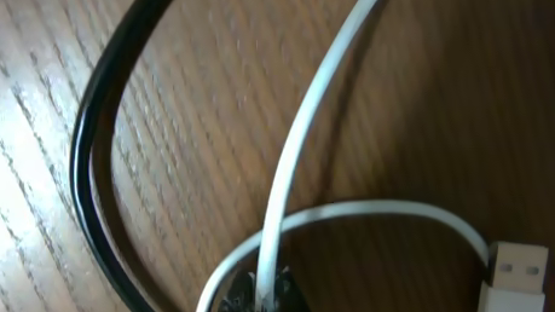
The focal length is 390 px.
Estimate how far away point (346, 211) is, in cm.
10.2
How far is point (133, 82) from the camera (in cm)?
9.2
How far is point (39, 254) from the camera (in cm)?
9.9
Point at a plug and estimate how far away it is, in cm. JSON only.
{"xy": [510, 310], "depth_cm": 10.5}
